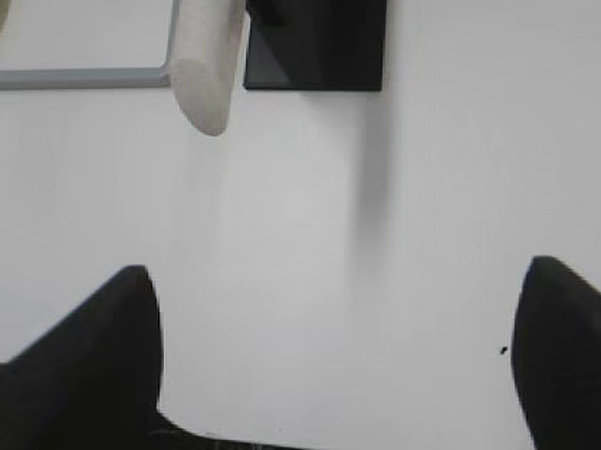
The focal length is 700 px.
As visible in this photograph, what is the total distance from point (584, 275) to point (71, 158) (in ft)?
0.942

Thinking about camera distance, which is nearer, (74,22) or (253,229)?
(253,229)

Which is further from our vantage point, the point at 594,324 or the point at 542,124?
the point at 542,124

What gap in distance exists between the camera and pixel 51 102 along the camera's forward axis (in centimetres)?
42.8

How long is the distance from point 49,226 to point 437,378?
0.752 ft

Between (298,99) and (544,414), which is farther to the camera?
(298,99)

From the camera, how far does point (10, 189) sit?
1.380 feet

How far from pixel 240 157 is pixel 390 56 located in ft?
0.328

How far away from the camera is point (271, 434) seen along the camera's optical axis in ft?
1.173

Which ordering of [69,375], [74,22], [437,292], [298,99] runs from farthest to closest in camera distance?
[74,22] > [298,99] > [437,292] > [69,375]

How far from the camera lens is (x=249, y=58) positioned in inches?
15.74

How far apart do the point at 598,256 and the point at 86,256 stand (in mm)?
269

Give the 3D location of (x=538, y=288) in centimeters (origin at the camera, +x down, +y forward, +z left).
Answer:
(1.0, 10.6, -3.6)

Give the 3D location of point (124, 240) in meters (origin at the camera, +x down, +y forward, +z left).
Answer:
(0.008, 0.397, 0.096)

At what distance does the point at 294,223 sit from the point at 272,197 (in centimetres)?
1.9

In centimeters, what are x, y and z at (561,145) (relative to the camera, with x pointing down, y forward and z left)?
(-4.0, 35.1, -13.3)

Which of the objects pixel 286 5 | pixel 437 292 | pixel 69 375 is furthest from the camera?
pixel 437 292

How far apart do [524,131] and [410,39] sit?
82 millimetres

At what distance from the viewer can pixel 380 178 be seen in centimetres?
37.0

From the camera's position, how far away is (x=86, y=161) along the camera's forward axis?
1.355 ft

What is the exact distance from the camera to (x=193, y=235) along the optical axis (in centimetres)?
38.8

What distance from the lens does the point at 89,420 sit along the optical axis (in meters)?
0.095

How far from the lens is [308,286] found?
36.7cm
